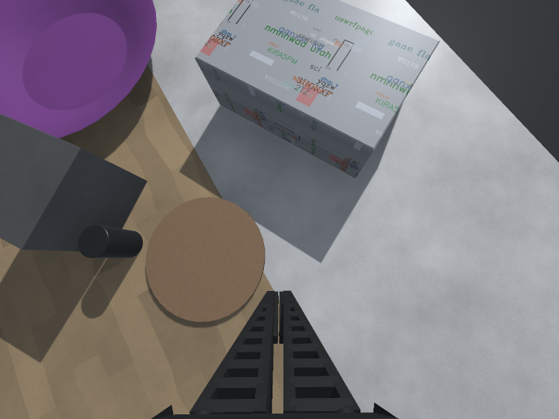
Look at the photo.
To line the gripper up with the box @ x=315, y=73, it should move 2 cm to the right and 12 cm up.
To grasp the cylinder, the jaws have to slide left.
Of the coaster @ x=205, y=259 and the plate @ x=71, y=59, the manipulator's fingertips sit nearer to the coaster.
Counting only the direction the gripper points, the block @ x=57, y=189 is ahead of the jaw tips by 2 cm.
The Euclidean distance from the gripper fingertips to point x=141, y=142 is 18 cm.
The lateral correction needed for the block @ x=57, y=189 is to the left.
